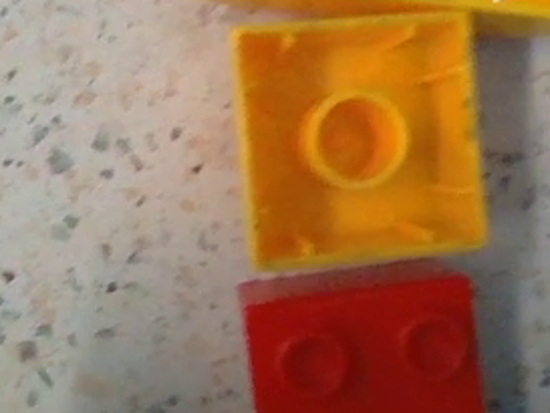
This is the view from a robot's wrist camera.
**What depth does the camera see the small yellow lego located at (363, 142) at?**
10.6 centimetres.

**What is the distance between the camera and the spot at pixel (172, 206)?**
12.2 centimetres.

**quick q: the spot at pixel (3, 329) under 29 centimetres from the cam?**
Yes.

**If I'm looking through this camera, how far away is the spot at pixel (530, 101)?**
12.7 centimetres.

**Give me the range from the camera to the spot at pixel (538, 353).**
13.0 centimetres.

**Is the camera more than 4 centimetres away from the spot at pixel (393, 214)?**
Yes.

